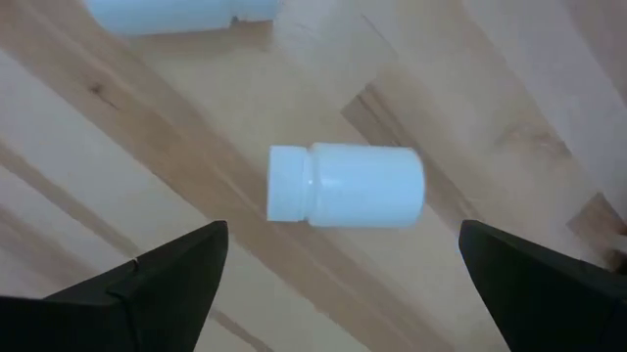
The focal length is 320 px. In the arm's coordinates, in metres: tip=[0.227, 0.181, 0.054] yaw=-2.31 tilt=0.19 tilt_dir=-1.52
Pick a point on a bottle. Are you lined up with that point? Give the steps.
Bottle: at (340, 185)
Spot straight below the gripper: (330, 204)
Gap right in the image ≈ 0.005 m
Gap up in the image ≈ 0.008 m
Image right, in the arm's axes = (cos(yaw), sin(yaw)) = (cos(-2.31), sin(-2.31)) = (-0.674, -0.739)
Image up, in the arm's axes = (-sin(yaw), cos(yaw)) = (0.739, -0.674)
Move = gap right × image right + gap up × image up = 0.005 × (-0.674, -0.739) + 0.008 × (0.739, -0.674) = (0.003, -0.009) m
New position = tip + move = (0.227, 0.181) + (0.003, -0.009) = (0.230, 0.172) m
Distance to move = √(0.003² + (-0.009)²) = 0.009 m
Lined up (within 0.02 m)? 0.009 < 0.02, so yes
